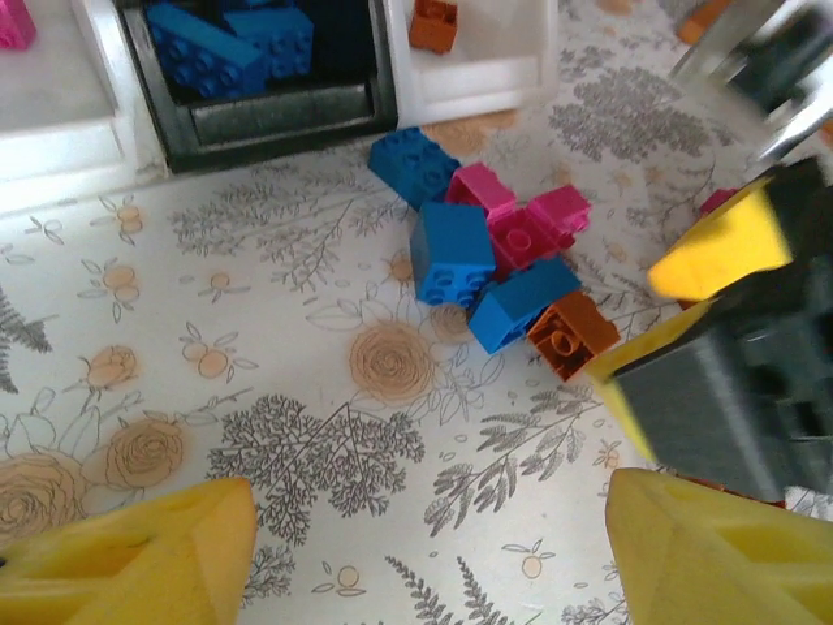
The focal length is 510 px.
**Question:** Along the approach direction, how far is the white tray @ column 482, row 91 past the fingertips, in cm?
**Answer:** 25.9

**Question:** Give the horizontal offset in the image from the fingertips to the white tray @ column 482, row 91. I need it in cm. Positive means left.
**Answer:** -3.4

